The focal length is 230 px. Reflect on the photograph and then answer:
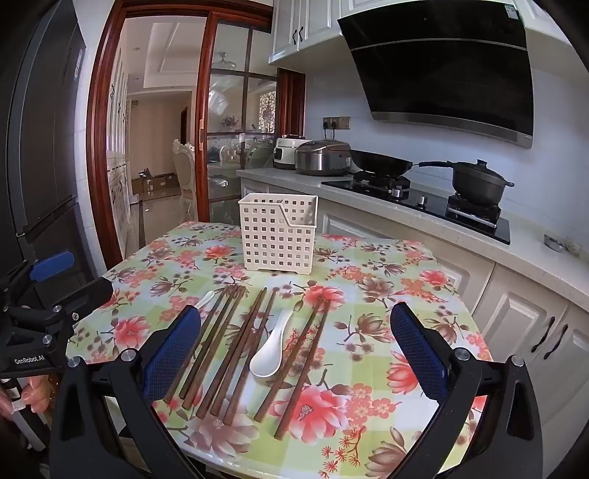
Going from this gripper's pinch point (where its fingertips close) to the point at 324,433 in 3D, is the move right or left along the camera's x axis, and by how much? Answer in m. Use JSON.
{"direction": "right", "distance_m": 0.029}

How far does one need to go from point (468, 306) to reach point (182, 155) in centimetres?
272.1

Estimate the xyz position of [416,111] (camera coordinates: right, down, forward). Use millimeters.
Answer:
(603, -666, 887)

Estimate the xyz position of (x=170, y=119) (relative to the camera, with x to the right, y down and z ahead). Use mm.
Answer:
(-3230, -3191, 4575)

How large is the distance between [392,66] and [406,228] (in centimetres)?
82.9

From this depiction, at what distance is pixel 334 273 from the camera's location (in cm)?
48.0

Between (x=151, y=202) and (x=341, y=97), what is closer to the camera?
(x=341, y=97)

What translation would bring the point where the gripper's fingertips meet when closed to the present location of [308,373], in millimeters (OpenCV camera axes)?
(15, 128, 125)

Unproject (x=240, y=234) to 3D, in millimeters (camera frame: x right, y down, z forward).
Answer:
(-166, -28, 659)

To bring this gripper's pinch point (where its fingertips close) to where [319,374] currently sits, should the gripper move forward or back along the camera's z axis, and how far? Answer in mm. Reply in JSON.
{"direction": "forward", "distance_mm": 124}

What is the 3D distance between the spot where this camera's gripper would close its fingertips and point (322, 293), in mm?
295

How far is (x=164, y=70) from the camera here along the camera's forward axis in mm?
2929

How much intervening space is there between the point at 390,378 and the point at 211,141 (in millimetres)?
1685

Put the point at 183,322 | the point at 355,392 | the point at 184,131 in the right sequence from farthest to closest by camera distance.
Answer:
the point at 184,131
the point at 355,392
the point at 183,322

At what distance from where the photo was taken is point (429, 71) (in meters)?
0.66

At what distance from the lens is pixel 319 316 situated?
0.36 m

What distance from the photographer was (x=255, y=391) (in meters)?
0.23

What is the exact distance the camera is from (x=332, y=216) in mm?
920

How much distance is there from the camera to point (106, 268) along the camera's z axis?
1129mm

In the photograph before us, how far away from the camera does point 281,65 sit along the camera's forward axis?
1.32m

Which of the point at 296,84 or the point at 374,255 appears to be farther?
the point at 296,84

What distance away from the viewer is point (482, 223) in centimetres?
58.7

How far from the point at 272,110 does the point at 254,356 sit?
6.155ft

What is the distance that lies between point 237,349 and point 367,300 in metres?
0.24

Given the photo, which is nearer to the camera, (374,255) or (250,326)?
(250,326)

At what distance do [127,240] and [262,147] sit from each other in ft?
6.74

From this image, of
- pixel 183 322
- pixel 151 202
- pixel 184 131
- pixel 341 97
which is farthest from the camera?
pixel 184 131
